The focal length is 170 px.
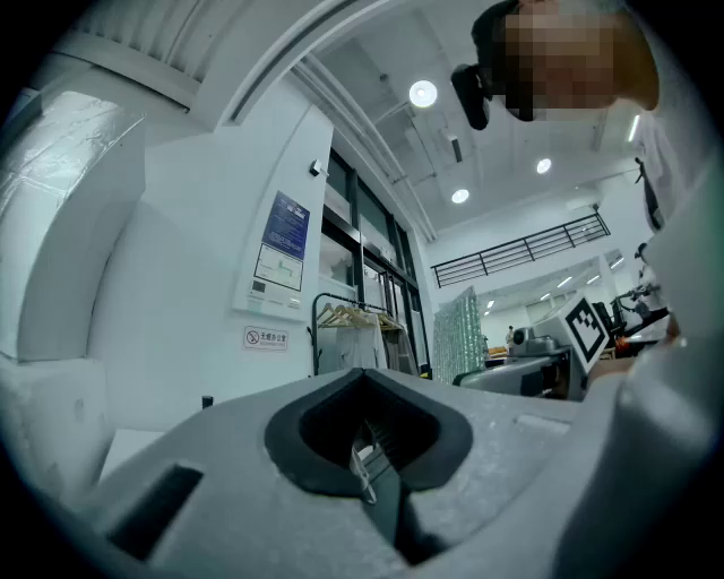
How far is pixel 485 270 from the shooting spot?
4868 millimetres

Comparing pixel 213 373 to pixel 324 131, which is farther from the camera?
pixel 324 131

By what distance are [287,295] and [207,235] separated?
54.1 centimetres

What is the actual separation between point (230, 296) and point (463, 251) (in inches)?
251.83

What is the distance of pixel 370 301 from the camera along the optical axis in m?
2.460

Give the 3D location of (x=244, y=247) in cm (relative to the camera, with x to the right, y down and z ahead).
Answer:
(-65.3, -21.9, 82.8)

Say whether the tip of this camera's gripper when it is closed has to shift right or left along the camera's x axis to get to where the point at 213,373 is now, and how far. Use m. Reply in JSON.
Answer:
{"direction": "left", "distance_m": 0.649}

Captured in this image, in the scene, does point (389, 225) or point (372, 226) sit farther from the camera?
point (389, 225)

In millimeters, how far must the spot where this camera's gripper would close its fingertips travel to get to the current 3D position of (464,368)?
89

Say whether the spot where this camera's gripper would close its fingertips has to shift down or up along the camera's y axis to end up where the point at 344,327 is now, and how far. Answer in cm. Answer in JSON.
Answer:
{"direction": "down", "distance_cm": 28.2}

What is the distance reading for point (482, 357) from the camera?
12.5 centimetres

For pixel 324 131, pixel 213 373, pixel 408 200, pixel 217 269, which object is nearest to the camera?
pixel 213 373

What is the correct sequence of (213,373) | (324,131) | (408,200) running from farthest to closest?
(408,200) → (324,131) → (213,373)

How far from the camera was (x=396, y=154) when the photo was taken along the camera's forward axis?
12.146 feet

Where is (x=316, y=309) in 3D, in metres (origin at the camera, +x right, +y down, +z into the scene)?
(-0.305, 0.151, 1.096)

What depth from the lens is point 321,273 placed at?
6.174ft

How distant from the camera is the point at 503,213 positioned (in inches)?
188.57

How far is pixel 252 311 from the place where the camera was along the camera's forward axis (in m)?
0.752

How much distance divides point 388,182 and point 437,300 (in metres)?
3.684

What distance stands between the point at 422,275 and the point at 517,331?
4.785m

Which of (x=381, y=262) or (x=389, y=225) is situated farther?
(x=389, y=225)

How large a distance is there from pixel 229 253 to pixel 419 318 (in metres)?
4.031

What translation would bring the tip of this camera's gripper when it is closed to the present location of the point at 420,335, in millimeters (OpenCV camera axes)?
(1358, 1108, 3742)

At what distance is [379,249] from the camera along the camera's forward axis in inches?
120.15

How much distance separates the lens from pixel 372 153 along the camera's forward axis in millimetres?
3245

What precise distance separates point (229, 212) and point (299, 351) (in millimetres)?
901

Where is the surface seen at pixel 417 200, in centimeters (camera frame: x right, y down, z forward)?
(157.7, -245.0, 445.0)
